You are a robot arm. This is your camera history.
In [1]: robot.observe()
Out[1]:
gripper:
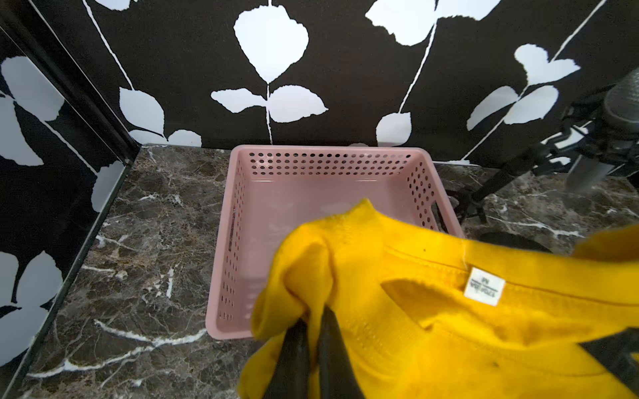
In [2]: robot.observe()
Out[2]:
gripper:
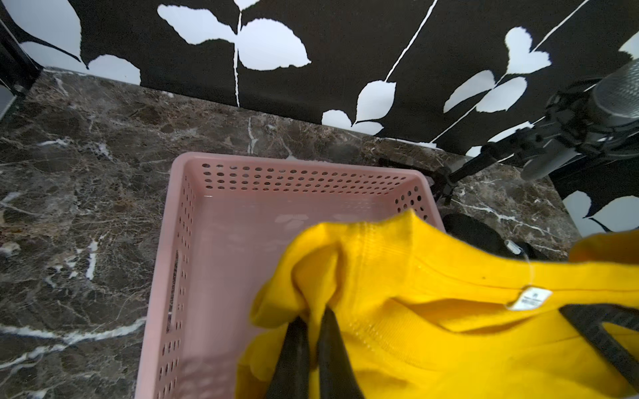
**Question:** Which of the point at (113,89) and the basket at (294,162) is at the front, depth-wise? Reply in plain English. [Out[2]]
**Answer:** Checking the point at (113,89) against the basket at (294,162), the one with less depth is the basket at (294,162).

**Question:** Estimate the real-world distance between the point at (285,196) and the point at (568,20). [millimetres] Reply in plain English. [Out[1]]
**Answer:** The distance separating the point at (285,196) and the point at (568,20) is roughly 466 mm.

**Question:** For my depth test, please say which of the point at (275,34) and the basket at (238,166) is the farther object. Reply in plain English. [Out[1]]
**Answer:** Given the point at (275,34) and the basket at (238,166), the farther one from the lens is the basket at (238,166).

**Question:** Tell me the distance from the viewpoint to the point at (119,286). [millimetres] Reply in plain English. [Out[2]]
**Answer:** In camera coordinates, the point at (119,286) has a depth of 239 mm.

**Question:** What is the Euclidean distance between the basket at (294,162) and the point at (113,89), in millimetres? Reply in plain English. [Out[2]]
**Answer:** The actual distance between the basket at (294,162) and the point at (113,89) is close to 297 mm.

